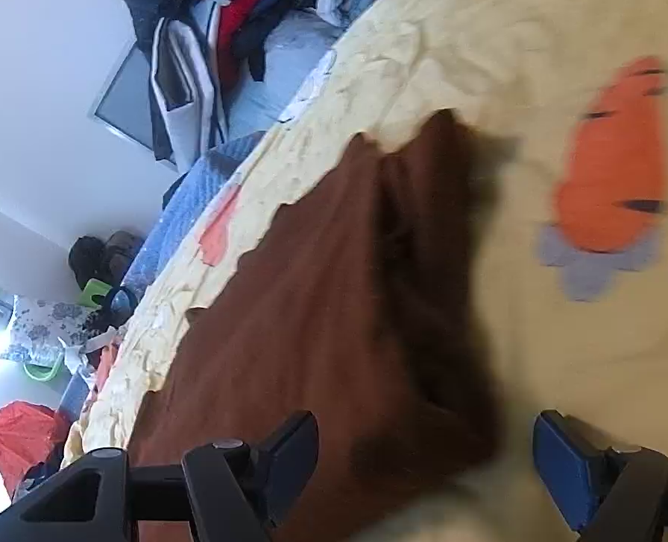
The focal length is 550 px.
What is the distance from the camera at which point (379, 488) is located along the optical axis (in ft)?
0.504

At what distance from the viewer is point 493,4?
1.033 feet

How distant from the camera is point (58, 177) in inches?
110.87

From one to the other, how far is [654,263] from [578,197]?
45mm

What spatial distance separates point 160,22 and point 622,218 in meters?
1.991

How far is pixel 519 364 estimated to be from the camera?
0.165 meters

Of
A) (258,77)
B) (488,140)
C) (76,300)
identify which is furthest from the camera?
(76,300)

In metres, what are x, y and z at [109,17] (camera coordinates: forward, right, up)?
(2.245, -1.082, 1.166)

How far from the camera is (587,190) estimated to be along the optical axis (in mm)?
173

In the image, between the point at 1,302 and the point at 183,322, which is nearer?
the point at 183,322

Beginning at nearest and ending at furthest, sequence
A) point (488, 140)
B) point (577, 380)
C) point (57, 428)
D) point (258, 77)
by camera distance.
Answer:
point (577, 380) < point (488, 140) < point (57, 428) < point (258, 77)

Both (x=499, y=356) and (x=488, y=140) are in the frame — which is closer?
(x=499, y=356)

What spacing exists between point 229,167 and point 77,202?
7.455 ft

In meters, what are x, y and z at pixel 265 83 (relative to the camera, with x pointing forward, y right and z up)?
(1.899, -0.261, 0.665)

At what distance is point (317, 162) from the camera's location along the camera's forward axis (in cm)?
45.2

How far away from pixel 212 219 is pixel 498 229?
0.545 meters

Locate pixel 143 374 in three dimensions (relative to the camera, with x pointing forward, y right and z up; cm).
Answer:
(64.6, -23.7, -12.3)

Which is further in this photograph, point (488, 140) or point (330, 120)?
point (330, 120)

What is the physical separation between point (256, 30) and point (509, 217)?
1.912 metres

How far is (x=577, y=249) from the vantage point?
165mm

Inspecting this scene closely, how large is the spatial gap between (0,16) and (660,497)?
3.009 m

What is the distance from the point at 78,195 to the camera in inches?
114.20

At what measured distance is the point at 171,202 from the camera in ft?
3.626
